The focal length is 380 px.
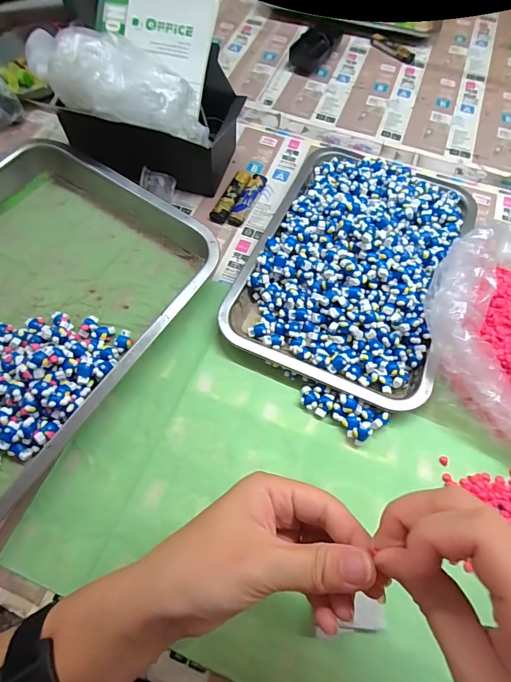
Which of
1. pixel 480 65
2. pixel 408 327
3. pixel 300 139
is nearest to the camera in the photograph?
pixel 408 327

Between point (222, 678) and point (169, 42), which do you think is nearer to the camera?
point (222, 678)

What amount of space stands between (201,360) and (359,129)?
409mm

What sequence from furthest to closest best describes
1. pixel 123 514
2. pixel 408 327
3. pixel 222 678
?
pixel 408 327 → pixel 123 514 → pixel 222 678

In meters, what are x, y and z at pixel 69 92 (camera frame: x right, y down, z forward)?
(-0.187, -0.248, 0.377)

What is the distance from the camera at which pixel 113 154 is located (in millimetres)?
441

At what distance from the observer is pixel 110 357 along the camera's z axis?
35.5 centimetres

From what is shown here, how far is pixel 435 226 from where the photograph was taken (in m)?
0.421

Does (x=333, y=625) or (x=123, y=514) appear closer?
(x=333, y=625)

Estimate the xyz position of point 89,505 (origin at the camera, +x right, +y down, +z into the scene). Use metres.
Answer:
(-0.134, 0.133, 0.305)

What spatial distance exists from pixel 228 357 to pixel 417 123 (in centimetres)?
45.3

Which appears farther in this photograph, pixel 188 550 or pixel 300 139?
pixel 300 139

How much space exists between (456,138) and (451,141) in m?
0.012

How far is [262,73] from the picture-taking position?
1.917 ft

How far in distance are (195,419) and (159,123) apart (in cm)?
30.6

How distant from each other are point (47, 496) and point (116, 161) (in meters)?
0.369

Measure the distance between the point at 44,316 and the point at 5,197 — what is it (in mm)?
155

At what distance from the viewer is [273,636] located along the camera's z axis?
0.880 feet

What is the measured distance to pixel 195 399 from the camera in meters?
0.349

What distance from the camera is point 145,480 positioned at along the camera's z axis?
313 millimetres

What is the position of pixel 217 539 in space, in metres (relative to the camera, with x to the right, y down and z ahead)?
(-0.019, 0.101, 0.192)

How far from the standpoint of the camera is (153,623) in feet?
0.611

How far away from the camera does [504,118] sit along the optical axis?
1.821 feet
